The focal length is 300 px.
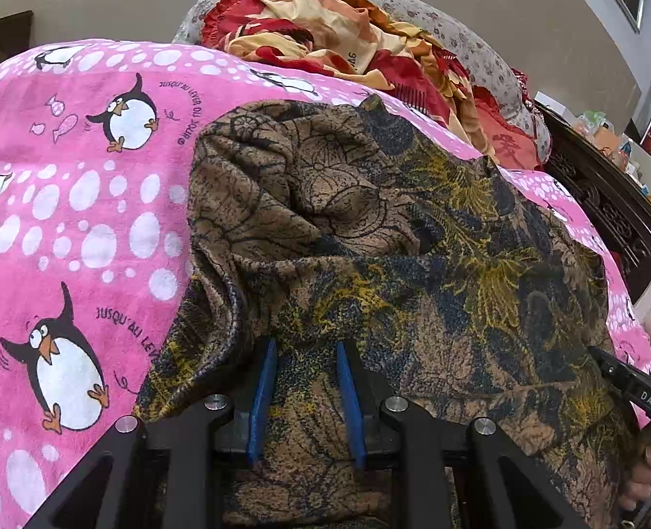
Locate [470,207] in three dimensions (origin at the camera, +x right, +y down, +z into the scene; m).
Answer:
(0.102, -0.040, 0.189)

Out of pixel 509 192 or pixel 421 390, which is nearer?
pixel 421 390

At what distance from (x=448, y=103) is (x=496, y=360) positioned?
0.723 m

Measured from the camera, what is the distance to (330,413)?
0.097 metres

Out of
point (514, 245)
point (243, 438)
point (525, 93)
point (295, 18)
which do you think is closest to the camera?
point (243, 438)

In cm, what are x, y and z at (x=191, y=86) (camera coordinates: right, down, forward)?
(-7.8, -10.7, 14.1)

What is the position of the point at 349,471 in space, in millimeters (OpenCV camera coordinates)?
(9, 71, 84)

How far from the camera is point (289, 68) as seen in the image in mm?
271

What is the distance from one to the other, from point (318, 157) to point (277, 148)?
0.097 feet

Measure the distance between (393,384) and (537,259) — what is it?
0.172 metres

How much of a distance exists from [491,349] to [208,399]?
0.143 meters

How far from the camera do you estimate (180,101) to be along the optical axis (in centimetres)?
13.6

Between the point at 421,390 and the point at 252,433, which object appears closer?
the point at 252,433

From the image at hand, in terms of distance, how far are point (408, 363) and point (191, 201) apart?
0.115 metres

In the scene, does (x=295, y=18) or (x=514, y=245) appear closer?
(x=514, y=245)

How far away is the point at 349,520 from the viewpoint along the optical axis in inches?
2.90

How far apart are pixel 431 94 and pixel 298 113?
60.7cm

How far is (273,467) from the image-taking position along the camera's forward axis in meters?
0.080

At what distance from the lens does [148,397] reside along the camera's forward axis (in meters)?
0.081

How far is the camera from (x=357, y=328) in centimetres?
12.0

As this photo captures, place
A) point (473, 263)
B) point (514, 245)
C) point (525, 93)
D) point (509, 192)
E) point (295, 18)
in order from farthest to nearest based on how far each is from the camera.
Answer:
point (525, 93) → point (295, 18) → point (509, 192) → point (514, 245) → point (473, 263)

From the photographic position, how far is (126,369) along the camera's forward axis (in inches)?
3.41

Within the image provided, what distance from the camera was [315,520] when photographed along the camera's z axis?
7.0 cm
